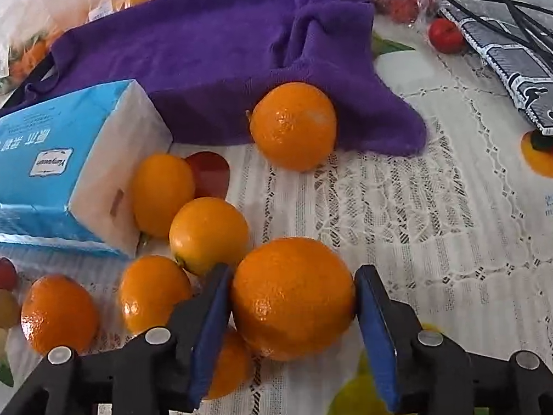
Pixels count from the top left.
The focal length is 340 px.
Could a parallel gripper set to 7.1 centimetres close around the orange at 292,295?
Yes.
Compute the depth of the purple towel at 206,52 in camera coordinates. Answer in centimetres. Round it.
It's 27 centimetres away.
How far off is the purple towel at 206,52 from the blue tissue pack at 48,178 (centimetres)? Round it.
About 19 centimetres, straight-line.
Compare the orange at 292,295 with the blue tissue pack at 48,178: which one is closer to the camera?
That would be the orange.
